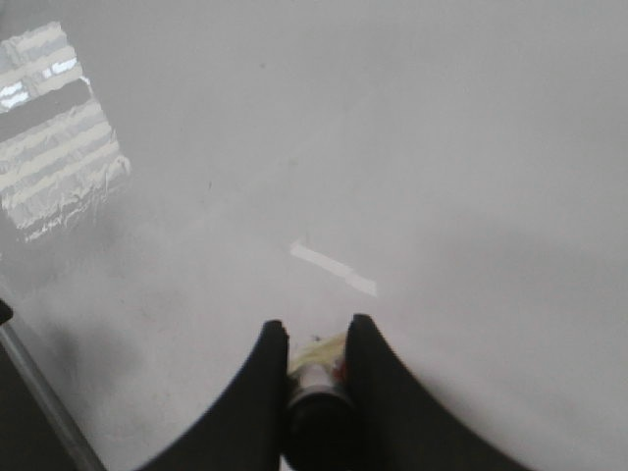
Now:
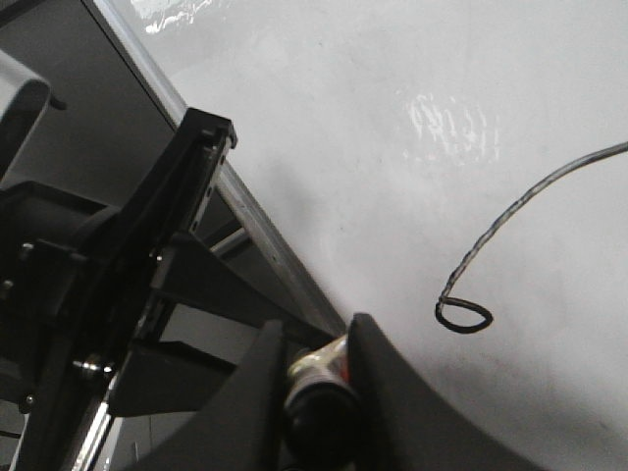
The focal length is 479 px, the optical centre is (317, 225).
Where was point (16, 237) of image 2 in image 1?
moved
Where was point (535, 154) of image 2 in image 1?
hidden
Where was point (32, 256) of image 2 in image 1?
out of view
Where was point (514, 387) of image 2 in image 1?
out of view
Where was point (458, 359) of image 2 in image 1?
out of view
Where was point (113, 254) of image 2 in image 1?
out of view
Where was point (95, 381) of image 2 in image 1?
out of view
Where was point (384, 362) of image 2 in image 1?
on the gripper
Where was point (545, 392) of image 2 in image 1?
out of view
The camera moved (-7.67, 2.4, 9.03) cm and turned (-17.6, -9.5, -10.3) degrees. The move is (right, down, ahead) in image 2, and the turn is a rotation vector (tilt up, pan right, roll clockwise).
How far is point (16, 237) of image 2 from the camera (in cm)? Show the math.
Match in image 1: it moved, so can't triangulate
Depth by eye ≈ 15.2 cm
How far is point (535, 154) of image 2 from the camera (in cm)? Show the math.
Match in image 1: hidden, so can't triangulate
Depth by eye ≈ 18.7 cm
